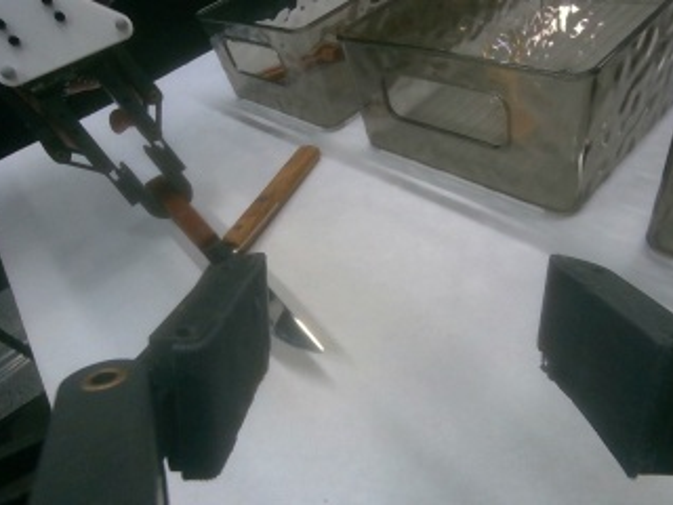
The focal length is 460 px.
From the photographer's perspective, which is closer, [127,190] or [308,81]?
[127,190]

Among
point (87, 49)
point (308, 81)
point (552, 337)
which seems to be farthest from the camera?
point (308, 81)

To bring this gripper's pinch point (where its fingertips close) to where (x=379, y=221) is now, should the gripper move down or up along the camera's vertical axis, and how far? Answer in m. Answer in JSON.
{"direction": "up", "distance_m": 0.024}

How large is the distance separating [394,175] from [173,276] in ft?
0.48

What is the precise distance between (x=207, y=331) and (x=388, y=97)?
0.750 feet

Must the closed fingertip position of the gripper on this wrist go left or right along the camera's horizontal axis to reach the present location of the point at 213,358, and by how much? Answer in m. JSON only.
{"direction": "left", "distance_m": 0.034}

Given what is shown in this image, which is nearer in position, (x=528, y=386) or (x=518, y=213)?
(x=528, y=386)

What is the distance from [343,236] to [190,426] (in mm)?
197

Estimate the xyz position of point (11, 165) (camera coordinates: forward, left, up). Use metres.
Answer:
(0.460, 0.315, 0.085)

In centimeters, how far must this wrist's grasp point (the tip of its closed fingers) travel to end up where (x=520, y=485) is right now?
9.5

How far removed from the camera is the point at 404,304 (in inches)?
8.53

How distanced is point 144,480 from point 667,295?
0.21m

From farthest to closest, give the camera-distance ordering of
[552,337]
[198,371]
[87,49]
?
1. [87,49]
2. [552,337]
3. [198,371]

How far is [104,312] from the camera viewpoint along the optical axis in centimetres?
27.5

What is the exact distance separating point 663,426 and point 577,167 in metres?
0.17

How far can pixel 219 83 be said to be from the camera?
46.8cm

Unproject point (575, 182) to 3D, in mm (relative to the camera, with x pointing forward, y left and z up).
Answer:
(210, -113, 33)

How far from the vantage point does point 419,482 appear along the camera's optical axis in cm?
16.1

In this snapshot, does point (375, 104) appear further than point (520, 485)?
Yes

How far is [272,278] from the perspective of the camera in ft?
0.83

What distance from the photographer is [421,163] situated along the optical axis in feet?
0.93

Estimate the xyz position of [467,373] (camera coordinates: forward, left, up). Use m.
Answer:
(0.184, -0.054, -0.049)

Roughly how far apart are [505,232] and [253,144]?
8.51 inches

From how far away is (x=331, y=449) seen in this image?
179mm

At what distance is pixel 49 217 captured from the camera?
369mm

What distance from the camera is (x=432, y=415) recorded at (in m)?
0.18

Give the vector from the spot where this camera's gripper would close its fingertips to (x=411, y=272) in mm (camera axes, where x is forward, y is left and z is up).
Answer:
(118, -22, -4)
